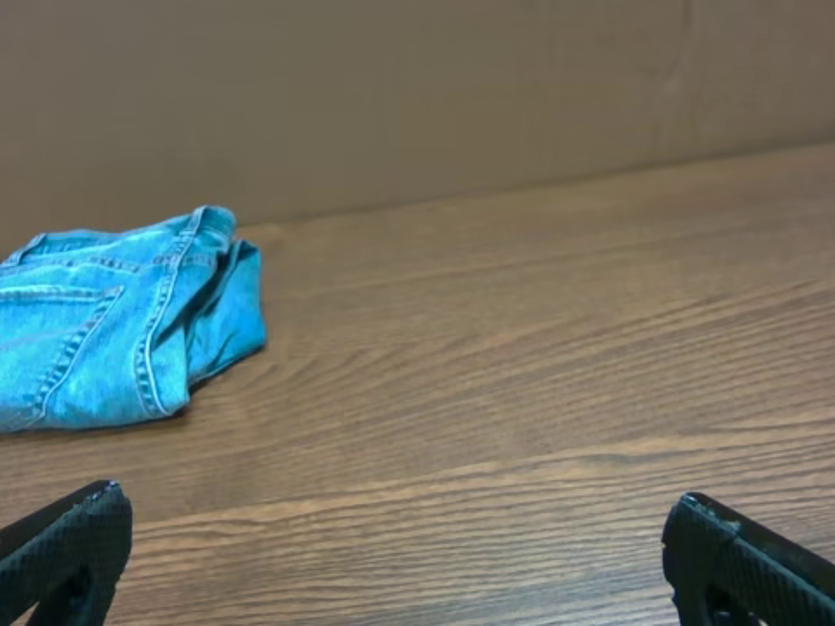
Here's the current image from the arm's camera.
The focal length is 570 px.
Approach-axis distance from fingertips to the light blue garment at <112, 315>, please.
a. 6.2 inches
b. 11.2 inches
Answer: b
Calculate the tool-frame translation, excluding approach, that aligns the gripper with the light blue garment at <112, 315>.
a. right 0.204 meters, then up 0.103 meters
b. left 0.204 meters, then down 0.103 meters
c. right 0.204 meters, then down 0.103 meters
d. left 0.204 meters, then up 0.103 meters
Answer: b
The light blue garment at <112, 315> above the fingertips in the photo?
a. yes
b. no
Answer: a
